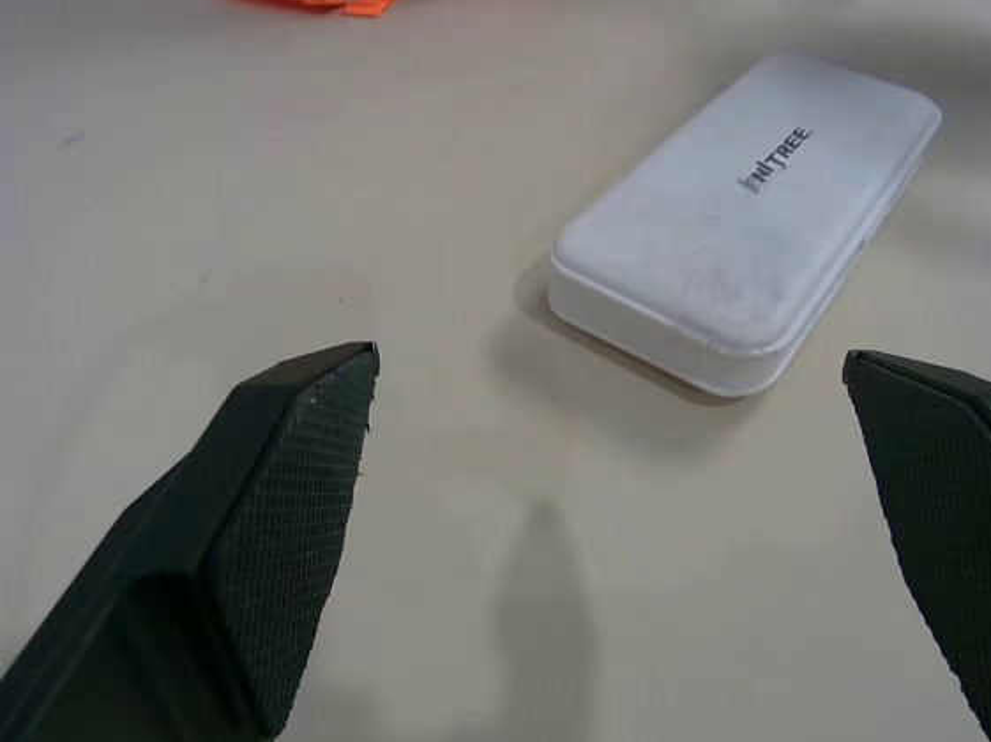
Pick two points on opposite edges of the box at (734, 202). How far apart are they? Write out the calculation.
True size ~ 7.6 cm
Edges: (655, 150), (845, 275)
Size in the image = sqrt((845 - 655)**2 + (275 - 150)**2) = 227 px
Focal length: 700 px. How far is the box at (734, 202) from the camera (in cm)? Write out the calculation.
Depth = focal length * true size / size in the image = 700 * 7.6 / 227 = 23.4 cm
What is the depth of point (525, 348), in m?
0.211
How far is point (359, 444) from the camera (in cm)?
9.5
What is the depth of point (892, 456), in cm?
9.0
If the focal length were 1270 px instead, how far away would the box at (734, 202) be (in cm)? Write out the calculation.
Depth = focal length * true size / size in the image = 1270 * 7.6 / 227 = 42.5 cm
